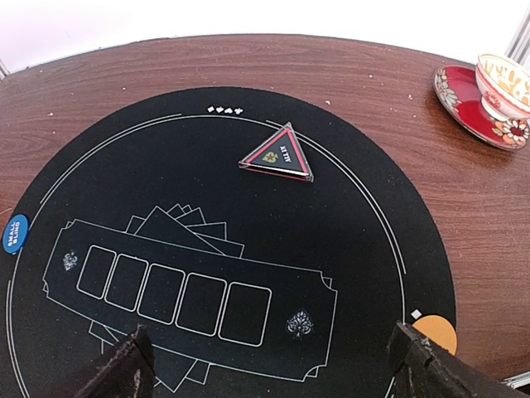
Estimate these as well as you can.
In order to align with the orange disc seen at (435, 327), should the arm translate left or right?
That's right.
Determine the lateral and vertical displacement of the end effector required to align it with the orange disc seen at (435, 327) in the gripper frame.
Move the gripper 13.0 cm to the right and 7.9 cm down.
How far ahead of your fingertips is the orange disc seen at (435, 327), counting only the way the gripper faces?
The orange disc seen at (435, 327): 6.1 cm.
